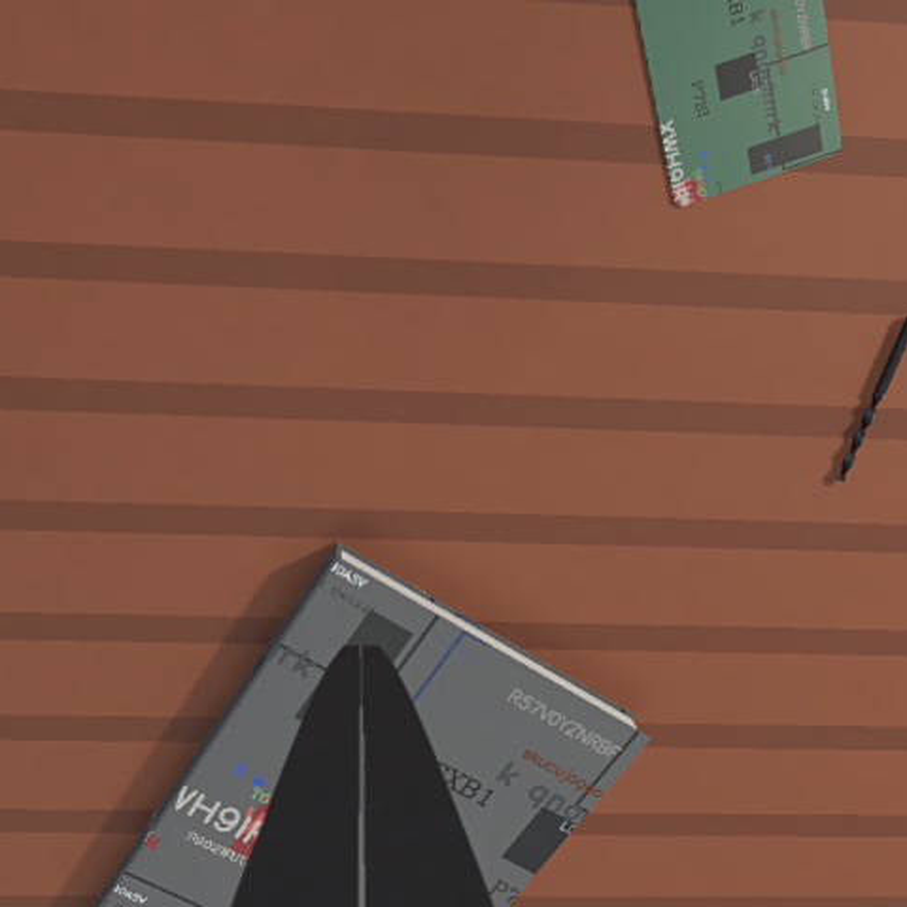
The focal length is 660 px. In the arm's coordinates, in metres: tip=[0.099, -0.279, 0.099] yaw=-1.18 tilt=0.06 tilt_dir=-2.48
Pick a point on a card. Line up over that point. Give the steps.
Card: pixel (737, 89)
Going straight down, the gripper lands at: (357, 532)
Gap right in the image ~ 0.119 m
Gap up in the image ~ 0.144 m
Image right, in the arm's axes = (cos(yaw), sin(yaw)) = (cos(-1.18), sin(-1.18)) = (0.381, -0.925)
Image up, in the arm's axes = (-sin(yaw), cos(yaw)) = (0.925, 0.381)
Move = gap right * image right + gap up * image up = 0.119 * (0.381, -0.925) + 0.144 * (0.925, 0.381) = (0.179, -0.055) m
Target = tip + move = (0.099, -0.279) + (0.179, -0.055) = (0.278, -0.334) m
Length of the move = sqrt(0.179**2 + (-0.055)**2) = 0.187 m
Lined up before moving (within 0.02 m)? 0.187 >= 0.02, so no
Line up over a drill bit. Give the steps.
Drill bit: pixel (879, 390)
Going straight down, the gripper lands at: (357, 532)
Gap right in the image ~ 0.180 m
Gap up in the image ~ 0.050 m
Image right, in the arm's axes = (cos(yaw), sin(yaw)) = (cos(-1.18), sin(-1.18)) = (0.381, -0.925)
Image up, in the arm's axes = (-sin(yaw), cos(yaw)) = (0.925, 0.381)
Move = gap right * image right + gap up * image up = 0.180 * (0.381, -0.925) + 0.050 * (0.925, 0.381) = (0.115, -0.147) m
Target = tip + move = (0.099, -0.279) + (0.115, -0.147) = (0.214, -0.426) m
Length of the move = sqrt(0.115**2 + (-0.147)**2) = 0.187 m
Lined up before moving (within 0.02 m)? 0.187 >= 0.02, so no
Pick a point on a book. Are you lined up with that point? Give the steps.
Book: pixel (471, 707)
Going straight down, the gripper lands at: (357, 532)
Gap right in the image ~ 0.041 m
Gap up in the image ~ -0.063 m
Image right, in the arm's axes = (cos(yaw), sin(yaw)) = (cos(-1.18), sin(-1.18)) = (0.381, -0.925)
Image up, in the arm's axes = (-sin(yaw), cos(yaw)) = (0.925, 0.381)
Move = gap right * image right + gap up * image up = 0.041 * (0.381, -0.925) + (-0.063) * (0.925, 0.381) = (-0.043, -0.062) m
Target = tip + move = (0.099, -0.279) + (-0.043, -0.062) = (0.056, -0.341) m
Length of the move = sqrt((-0.043)**2 + (-0.062)**2) = 0.075 m
Lined up (within 0.02 m)? 0.075 >= 0.02, so no
